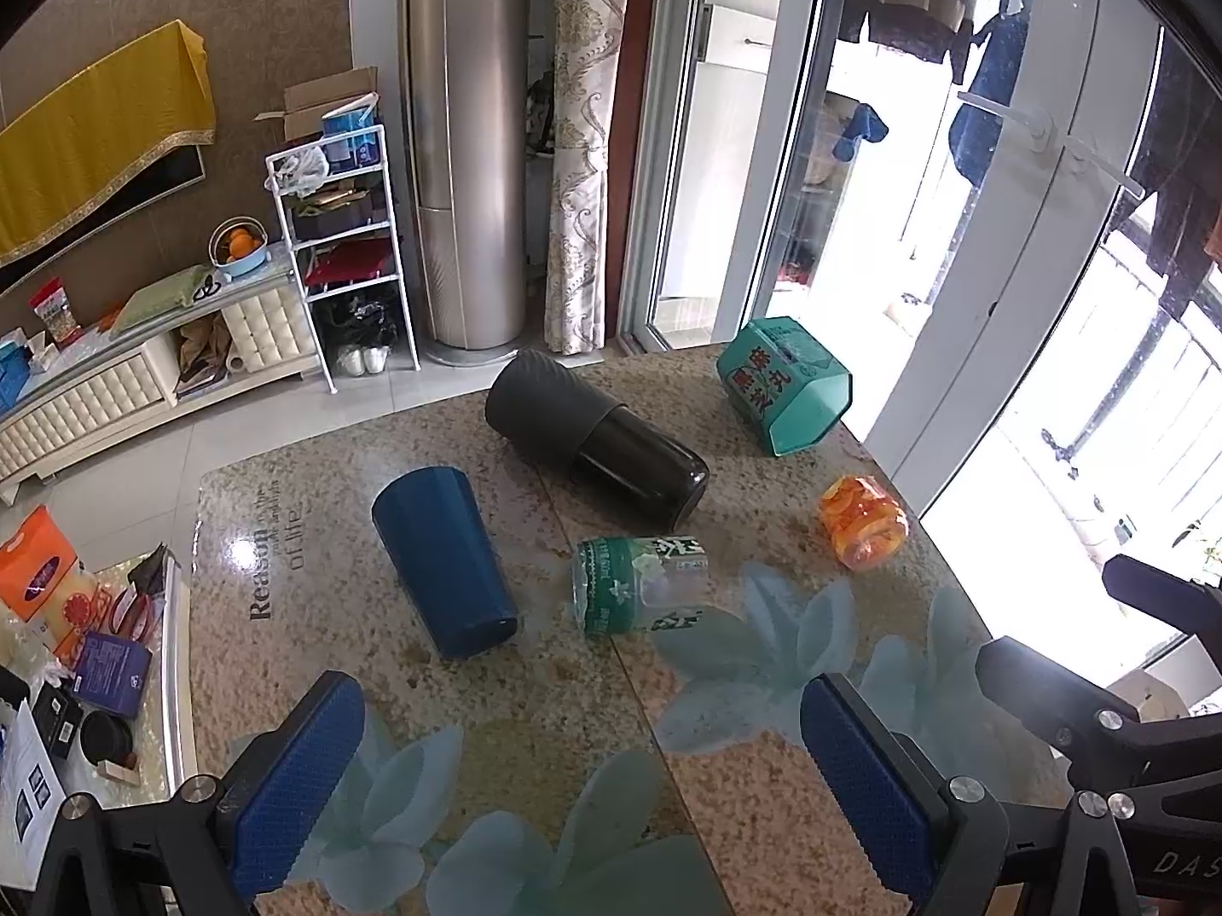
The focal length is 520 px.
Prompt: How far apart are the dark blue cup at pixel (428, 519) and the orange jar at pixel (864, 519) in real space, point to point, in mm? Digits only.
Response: 317

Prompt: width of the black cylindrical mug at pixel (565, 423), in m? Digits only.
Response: 0.067

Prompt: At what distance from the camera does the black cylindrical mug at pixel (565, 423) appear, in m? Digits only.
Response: 0.385

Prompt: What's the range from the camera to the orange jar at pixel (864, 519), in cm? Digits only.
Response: 36.3

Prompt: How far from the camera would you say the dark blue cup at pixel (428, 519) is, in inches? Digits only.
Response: 12.9

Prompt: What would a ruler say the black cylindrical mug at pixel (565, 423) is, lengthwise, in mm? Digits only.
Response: 183

